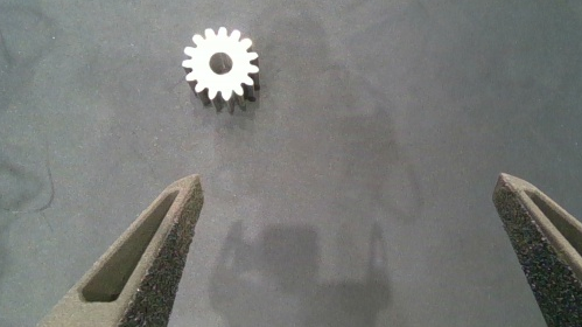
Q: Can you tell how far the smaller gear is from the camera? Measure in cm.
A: about 26.8 cm
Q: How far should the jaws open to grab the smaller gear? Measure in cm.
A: about 5.0 cm
